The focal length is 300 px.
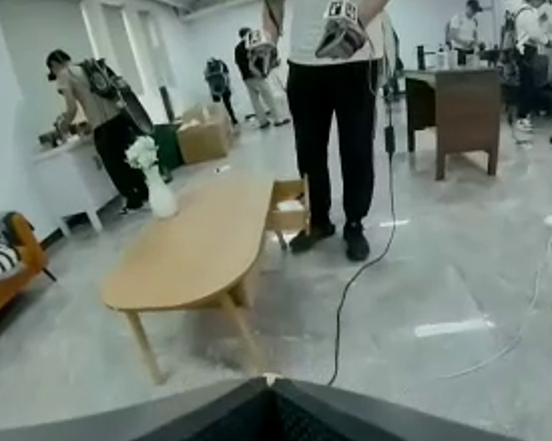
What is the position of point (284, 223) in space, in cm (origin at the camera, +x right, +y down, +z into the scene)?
(2.9, 1.1, 111.4)

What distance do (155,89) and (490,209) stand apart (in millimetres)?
5022

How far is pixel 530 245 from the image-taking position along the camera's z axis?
1195mm

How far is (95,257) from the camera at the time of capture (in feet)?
6.778

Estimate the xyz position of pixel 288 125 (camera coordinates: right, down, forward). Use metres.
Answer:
(0.196, -1.571, 4.898)

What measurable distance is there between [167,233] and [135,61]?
4.418m

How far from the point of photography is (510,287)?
1.025m

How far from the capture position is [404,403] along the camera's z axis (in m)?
0.760

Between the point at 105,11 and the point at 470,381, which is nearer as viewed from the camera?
the point at 470,381

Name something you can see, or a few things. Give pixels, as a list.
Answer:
- person (320, 29)

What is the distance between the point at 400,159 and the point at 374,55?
59.13 inches

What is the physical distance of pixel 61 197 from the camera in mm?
2427

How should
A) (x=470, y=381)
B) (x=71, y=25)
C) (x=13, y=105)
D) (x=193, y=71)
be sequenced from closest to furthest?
(x=470, y=381) < (x=13, y=105) < (x=71, y=25) < (x=193, y=71)

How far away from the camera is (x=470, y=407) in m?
0.689

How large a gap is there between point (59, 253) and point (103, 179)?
808 mm

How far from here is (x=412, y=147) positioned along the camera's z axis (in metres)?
2.558

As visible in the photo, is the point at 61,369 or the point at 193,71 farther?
the point at 193,71

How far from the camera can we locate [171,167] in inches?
149.72
